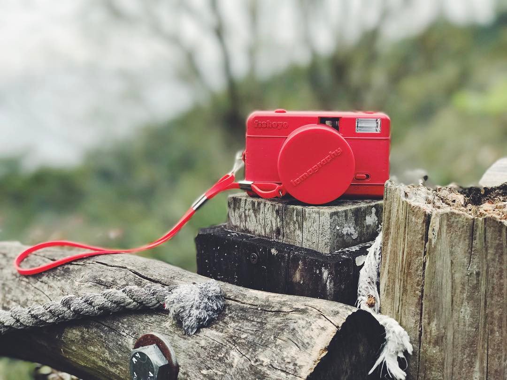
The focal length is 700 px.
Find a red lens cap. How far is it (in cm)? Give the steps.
Pixel: (315, 164)
Edges: (306, 125), (324, 202)
Size in the image = √((324 - 306)² + (202 - 125)²) = 79 px
Physical size ≈ 5.3 cm
Distance from the camera = focal length × physical size / size in the image = 700 × 5.3 / 79 = 47.0 cm
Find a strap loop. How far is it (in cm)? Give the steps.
Pixel: (107, 251)
Edges: (19, 272), (238, 187)
Size in the image = √((238 - 19)² + (272 - 187)²) = 235 px
Physical size ≈ 17.5 cm
Distance from the camera = focal length × physical size / size in the image = 700 × 17.5 / 235 = 52.1 cm
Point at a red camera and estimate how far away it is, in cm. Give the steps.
Pixel: (317, 154)
Edges: (244, 153), (388, 155)
Size in the image = √((388 - 244)² + (155 - 153)²) = 144 px
Physical size ≈ 9.8 cm
Distance from the camera = focal length × physical size / size in the image = 700 × 9.8 / 144 = 47.6 cm
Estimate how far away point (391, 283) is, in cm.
42.1
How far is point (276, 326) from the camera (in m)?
0.401
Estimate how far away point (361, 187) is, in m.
0.486
